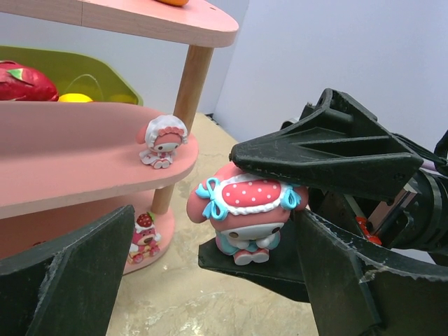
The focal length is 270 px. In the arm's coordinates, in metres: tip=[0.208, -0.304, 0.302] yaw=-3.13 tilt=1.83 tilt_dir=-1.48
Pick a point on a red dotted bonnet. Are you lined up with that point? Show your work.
Red dotted bonnet: at (245, 210)
Going straight down, the gripper lands at: (213, 215)
Offset right in the image ≈ 0.008 m
Offset up in the image ≈ -0.022 m
Image right, in the arm's axes = (cos(yaw), sin(yaw)) = (cos(-3.13), sin(-3.13)) = (-1.000, -0.012)
Image up, in the arm's axes = (-sin(yaw), cos(yaw)) = (0.012, -1.000)
Move = offset right · image right + offset up · image up = 0.008 · (-1.000, -0.012) + (-0.022) · (0.012, -1.000) = (-0.008, 0.022) m
Goal = tip + move = (0.208, -0.304) + (-0.008, 0.022) = (0.200, -0.282) m
Length of the move = √((-0.008)² + 0.022²) = 0.023 m
Lined up (within 0.02 m)? 0.023 ≥ 0.02, so no
